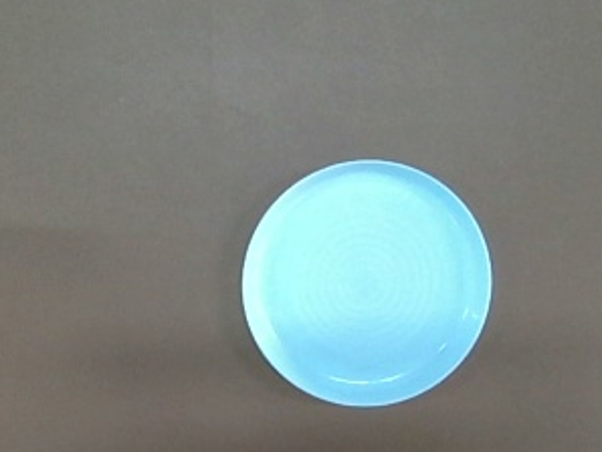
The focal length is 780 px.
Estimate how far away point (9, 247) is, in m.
0.596
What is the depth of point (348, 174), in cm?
57.2
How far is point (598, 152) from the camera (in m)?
0.578
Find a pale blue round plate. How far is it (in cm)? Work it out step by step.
Position in the image: (366, 283)
Edge pixels: (241, 283), (491, 283)
Size in pixels = 491 - 241 = 250 px
True size ~ 18.6 cm
Distance = focal length * true size / size in pixels = 780 * 18.6 / 250 = 58.0 cm
